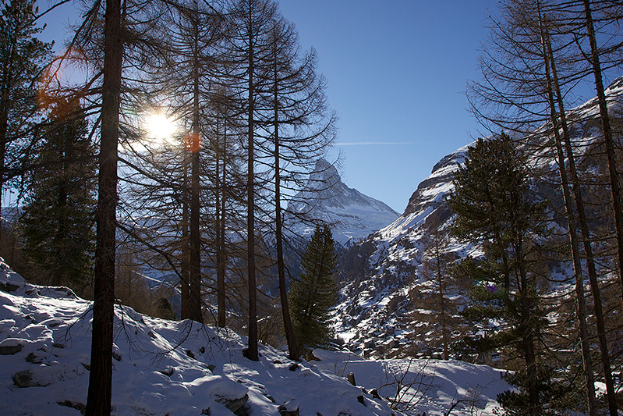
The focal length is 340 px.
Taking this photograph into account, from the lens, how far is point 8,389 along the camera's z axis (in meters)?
5.39

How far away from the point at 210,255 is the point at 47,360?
3759 millimetres

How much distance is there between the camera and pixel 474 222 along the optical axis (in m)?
12.5

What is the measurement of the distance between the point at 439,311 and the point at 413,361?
691 centimetres

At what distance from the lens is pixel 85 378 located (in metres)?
6.16

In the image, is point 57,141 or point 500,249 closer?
point 57,141

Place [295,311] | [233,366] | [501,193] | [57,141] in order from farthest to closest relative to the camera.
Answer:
[295,311] > [501,193] > [233,366] > [57,141]

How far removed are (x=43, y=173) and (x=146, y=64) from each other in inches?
102

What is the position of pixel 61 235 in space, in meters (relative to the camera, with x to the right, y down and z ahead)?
(-3.95, 0.43, 5.48)

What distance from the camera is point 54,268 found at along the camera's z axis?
4424mm

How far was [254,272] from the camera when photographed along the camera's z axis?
466 inches

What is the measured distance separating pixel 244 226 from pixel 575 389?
10248mm

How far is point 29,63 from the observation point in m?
12.2

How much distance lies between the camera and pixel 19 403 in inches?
205

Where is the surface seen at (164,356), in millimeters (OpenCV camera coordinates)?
(-3542, 3563, 8334)

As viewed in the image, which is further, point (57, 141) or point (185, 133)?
point (185, 133)

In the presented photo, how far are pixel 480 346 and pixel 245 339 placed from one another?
8.77m

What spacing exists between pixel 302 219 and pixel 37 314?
27.3 ft

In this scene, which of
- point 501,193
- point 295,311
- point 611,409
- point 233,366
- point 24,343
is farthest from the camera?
point 295,311

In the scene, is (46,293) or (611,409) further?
(46,293)

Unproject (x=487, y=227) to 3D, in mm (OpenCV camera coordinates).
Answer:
(6436, 710, 12458)

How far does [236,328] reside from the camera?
82.9 feet

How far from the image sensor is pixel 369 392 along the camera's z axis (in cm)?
1176
